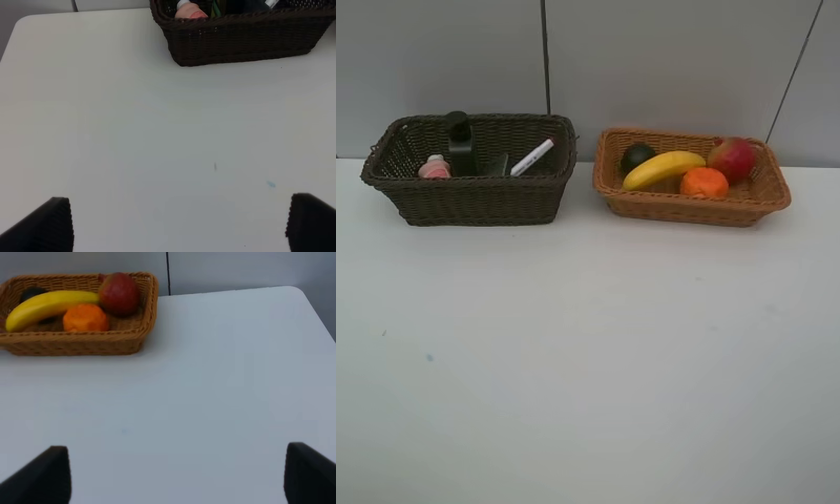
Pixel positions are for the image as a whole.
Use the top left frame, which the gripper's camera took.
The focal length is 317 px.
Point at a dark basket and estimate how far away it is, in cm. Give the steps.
Position in the image: (247, 39)
Opposite edges: (163, 33), (323, 33)
Size in pixels = 323 - 163 = 160 px
Physical size ≈ 23.7 cm
Distance = focal length × physical size / size in pixels = 317 × 23.7 / 160 = 47.0 cm
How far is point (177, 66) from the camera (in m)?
0.525
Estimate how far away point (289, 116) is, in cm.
45.7
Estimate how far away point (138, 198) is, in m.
0.379
